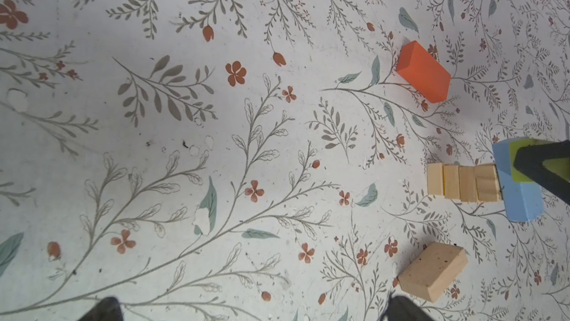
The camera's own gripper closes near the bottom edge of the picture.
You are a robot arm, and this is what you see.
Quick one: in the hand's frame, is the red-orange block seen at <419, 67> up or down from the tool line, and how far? 1.4 inches up
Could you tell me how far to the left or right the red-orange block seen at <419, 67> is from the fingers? 6.2 inches right
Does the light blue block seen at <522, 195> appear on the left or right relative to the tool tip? Right
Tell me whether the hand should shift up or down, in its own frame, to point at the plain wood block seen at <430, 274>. Down
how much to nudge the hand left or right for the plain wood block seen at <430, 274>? 5.9 inches right
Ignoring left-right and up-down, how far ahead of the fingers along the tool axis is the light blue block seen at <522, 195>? 4.6 inches
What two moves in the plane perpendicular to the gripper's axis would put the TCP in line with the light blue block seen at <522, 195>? 8.1 inches right, 1.5 inches down
